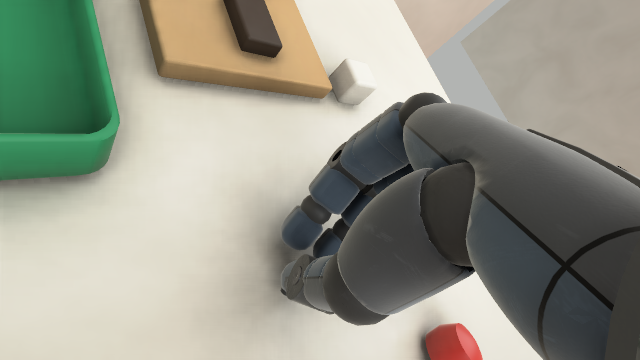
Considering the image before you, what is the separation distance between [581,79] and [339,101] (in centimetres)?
352.5

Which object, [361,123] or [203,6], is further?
[361,123]

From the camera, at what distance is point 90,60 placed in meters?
0.125

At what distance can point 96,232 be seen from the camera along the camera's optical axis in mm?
117

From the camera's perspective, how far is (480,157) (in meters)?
0.069

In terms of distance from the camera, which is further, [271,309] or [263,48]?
[263,48]

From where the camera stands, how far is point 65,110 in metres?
0.127

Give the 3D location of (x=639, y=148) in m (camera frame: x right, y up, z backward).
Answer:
(2.509, 0.247, -2.621)

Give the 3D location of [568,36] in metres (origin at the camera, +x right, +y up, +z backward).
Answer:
(2.162, 1.248, -2.904)

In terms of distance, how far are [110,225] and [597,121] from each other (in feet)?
11.915

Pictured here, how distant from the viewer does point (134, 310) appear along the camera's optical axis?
0.113 m

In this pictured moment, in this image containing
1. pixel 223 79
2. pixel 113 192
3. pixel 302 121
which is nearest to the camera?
pixel 113 192

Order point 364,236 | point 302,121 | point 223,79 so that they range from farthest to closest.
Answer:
point 302,121
point 223,79
point 364,236

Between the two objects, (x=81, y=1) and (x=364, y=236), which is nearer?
(x=364, y=236)

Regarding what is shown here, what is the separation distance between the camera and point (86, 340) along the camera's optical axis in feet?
0.337

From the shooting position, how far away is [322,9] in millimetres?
300

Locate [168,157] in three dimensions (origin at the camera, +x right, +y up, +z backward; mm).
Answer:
(-66, 10, -146)

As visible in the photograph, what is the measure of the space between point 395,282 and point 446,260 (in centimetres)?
1.4

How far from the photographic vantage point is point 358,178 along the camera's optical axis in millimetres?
139

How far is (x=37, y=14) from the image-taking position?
0.137 meters

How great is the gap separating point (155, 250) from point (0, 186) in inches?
2.01

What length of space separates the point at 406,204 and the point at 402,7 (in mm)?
1315
